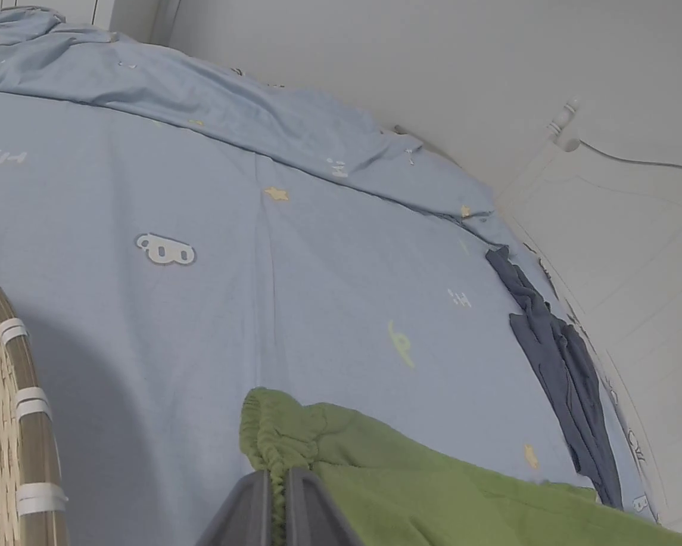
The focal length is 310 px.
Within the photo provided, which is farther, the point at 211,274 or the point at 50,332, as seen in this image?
the point at 211,274

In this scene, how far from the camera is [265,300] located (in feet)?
0.82

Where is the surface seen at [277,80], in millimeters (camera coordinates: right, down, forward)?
(-247, -873, 1276)

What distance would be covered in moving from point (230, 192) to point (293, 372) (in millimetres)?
227

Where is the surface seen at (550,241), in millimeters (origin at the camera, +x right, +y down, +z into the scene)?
(761, -132, 1048)

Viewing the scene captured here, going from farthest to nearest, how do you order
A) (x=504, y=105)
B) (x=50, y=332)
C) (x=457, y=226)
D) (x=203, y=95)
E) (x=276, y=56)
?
(x=504, y=105)
(x=276, y=56)
(x=457, y=226)
(x=203, y=95)
(x=50, y=332)

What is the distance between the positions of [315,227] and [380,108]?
134.7 cm

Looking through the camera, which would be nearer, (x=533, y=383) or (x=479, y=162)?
(x=533, y=383)

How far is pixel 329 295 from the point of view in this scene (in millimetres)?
301

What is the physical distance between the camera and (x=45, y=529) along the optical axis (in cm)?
3.7

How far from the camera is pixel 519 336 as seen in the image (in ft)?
1.67

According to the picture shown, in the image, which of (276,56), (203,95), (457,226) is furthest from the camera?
(276,56)

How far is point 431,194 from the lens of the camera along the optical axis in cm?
67.3

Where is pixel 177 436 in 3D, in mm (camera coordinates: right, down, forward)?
(-89, 90, 139)

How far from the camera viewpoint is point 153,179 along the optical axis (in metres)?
0.28

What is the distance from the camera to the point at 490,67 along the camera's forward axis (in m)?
1.39

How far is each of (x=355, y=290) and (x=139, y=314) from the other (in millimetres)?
216

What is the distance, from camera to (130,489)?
10.6cm

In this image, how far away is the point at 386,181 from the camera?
0.59 m

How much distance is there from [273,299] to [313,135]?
14.69 inches

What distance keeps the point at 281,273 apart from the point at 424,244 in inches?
12.79

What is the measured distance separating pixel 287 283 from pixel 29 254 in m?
0.22

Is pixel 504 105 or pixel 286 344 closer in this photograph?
pixel 286 344
